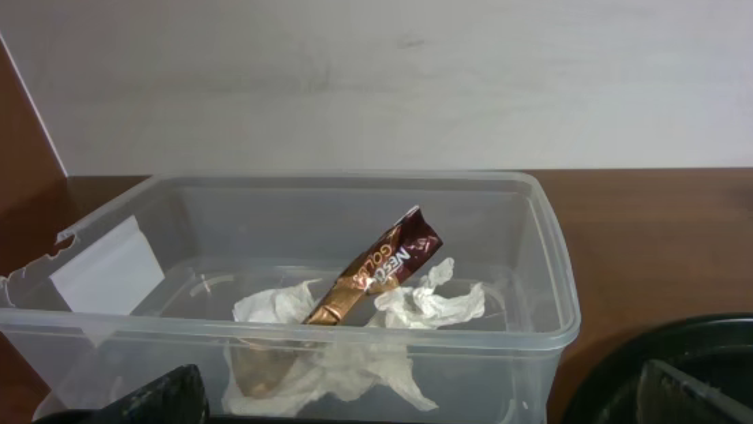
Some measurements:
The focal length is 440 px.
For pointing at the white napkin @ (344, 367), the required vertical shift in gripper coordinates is down.
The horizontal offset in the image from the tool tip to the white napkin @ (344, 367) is 4 centimetres left.
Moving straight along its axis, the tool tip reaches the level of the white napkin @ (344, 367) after 11 centimetres.
